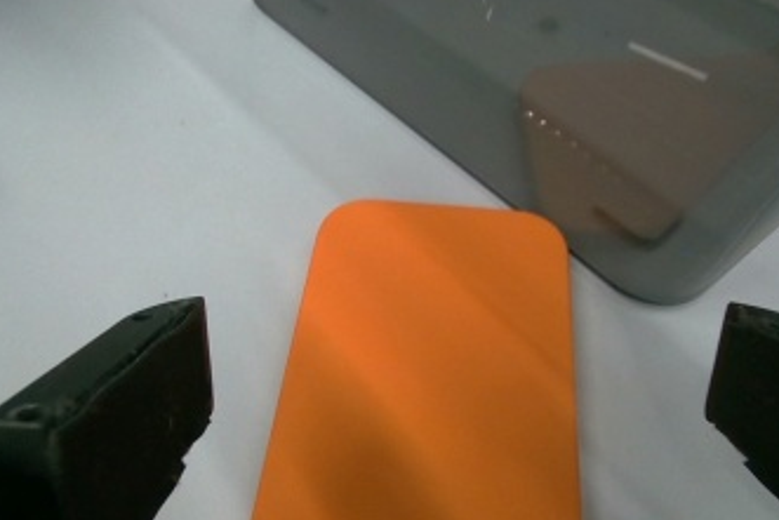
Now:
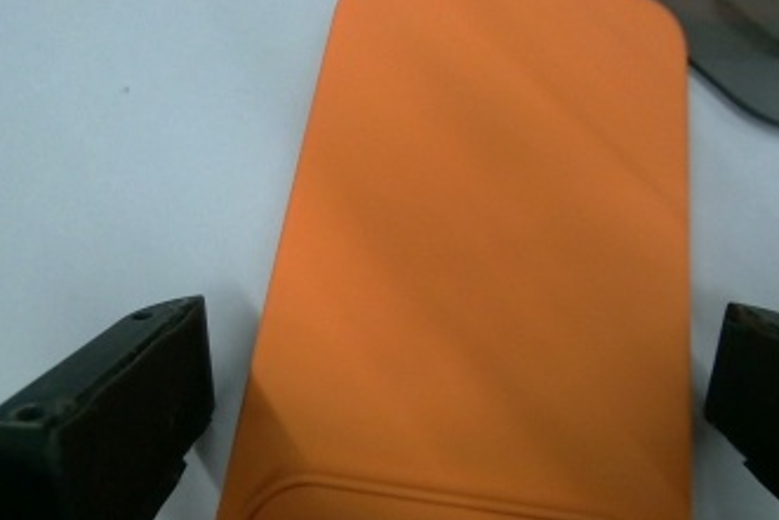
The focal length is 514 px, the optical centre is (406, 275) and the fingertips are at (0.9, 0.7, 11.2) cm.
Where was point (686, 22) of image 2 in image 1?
[565, 229]
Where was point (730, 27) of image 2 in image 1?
[605, 229]
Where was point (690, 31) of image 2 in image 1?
[570, 235]
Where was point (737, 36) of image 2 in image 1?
[610, 236]
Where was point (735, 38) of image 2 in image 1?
[608, 237]
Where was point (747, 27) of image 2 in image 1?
[618, 229]
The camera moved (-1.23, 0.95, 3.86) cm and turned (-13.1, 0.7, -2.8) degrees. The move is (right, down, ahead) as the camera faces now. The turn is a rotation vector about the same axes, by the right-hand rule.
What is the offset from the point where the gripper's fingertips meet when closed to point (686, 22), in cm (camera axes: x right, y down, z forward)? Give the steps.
In image 1: (565, 229)
Lens distortion: small
Corrected for the turn = (565, 229) rotated by (13.1, -0.7, 2.8) degrees = (570, 115)
Parallax in x = 570 - 686 = -116 px
Pixels from centre = 570 - 406 = 164 px
Depth = (focal length * move right - pixels from centre * move ahead) / parallax = (514 * (-1.23) - 164 * 3.86) / (-116) = (-632.22 - 633.04) / (-116) = -1265.26 / (-116) = 10.9 cm
Right of the camera = (x - centre x) * depth / focal length = (686 - 406) * 10.9 / 514 = 5.9 cm
Down from the camera = (y - centre y) * depth / focal length = (22 - 275) * 10.9 / 514 = -5.4 cm
From the fingertips = (right, down, depth) - fingertips = (5.9, -5.4, 10.9) - (0.9, 0.7, 11.2) = (5.0, -6.1, -0.3) cm
Between the fingers? no
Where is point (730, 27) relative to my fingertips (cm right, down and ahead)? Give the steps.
In image 1: (605, 229)
Lens distortion: small
Corrected for the turn = (605, 229) rotated by (13.1, -0.7, 2.8) degrees = (612, 117)
Parallax in x = 612 - 730 = -118 px
Pixels from centre = 612 - 406 = 206 px
Depth = (focal length * move right - pixels from centre * move ahead) / parallax = (514 * (-1.23) - 206 * 3.86) / (-118) = (-632.22 - 795.16) / (-118) = -1427.38 / (-118) = 12.1 cm
Right of the camera = (x - centre x) * depth / focal length = (730 - 406) * 12.1 / 514 = 7.6 cm
Down from the camera = (y - centre y) * depth / focal length = (27 - 275) * 12.1 / 514 = -5.8 cm
From the fingertips = (right, down, depth) - fingertips = (7.6, -5.8, 12.1) - (0.9, 0.7, 11.2) = (6.7, -6.5, 0.9) cm
Between the fingers? no
